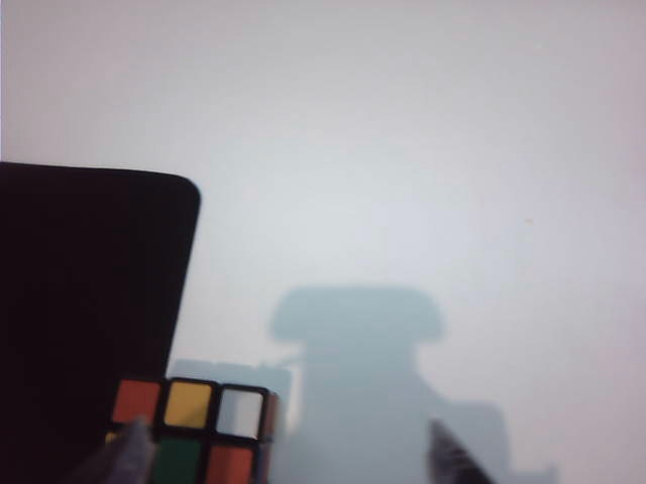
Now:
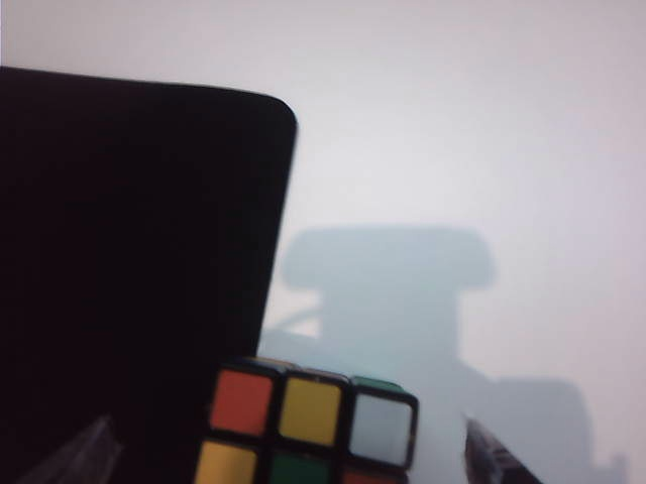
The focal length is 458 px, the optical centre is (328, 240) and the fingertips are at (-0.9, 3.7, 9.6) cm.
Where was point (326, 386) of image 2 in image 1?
[200, 385]
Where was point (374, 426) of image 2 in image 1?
[235, 411]
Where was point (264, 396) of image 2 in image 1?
[154, 396]
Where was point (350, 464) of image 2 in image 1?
[217, 440]
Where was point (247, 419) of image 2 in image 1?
[140, 414]
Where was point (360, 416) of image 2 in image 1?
[225, 405]
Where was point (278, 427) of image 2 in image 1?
[163, 417]
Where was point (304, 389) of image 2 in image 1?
[183, 389]
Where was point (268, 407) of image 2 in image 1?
[157, 404]
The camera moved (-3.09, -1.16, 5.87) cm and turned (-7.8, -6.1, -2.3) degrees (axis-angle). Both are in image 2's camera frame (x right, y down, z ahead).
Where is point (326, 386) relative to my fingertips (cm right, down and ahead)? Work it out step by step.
In image 1: (200, 385)
Lens distortion: small
Corrected for the turn = (200, 385) rotated by (7.8, 6.1, 2.3) degrees = (250, 312)
Parallax in x = 250 - 326 = -76 px
Pixels from centre = 250 - 328 = -78 px
Depth = (focal length × move right - pixels from centre × move ahead) / parallax = (458 × (-3.09) - (-78) × 5.87) / (-76) = (-1415.22 - (-457.86)) / (-76) = -957.36 / (-76) = 12.6 cm
Right of the camera = (x - centre x) × depth / focal length = (326 - 328) × 12.6 / 458 = -0.1 cm
Down from the camera = (y - centre y) × depth / focal length = (386 - 240) × 12.6 / 458 = 4.0 cm
From the fingertips = (right, down, depth) - fingertips = (-0.1, 4.0, 12.6) - (-0.9, 3.7, 9.6) = (0.8, 0.3, 3.0) cm
Between the fingers? no
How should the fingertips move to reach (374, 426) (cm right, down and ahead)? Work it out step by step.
In image 1: (235, 411)
Lens distortion: small
Corrected for the turn = (235, 411) rotated by (7.8, 6.1, 2.3) degrees = (282, 338)
Parallax in x = 282 - 374 = -92 px
Pixels from centre = 282 - 328 = -46 px
Depth = (focal length × move right - pixels from centre × move ahead) / parallax = (458 × (-3.09) - (-46) × 5.87) / (-92) = (-1415.22 - (-270.02)) / (-92) = -1145.2 / (-92) = 12.4 cm
Right of the camera = (x - centre x) × depth / focal length = (374 - 328) × 12.4 / 458 = 1.2 cm
Down from the camera = (y - centre y) × depth / focal length = (426 - 240) × 12.4 / 458 = 5.0 cm
From the fingertips = (right, down, depth) - fingertips = (1.2, 5.0, 12.4) - (-0.9, 3.7, 9.6) = (2.1, 1.3, 2.8) cm
Between the fingers? no
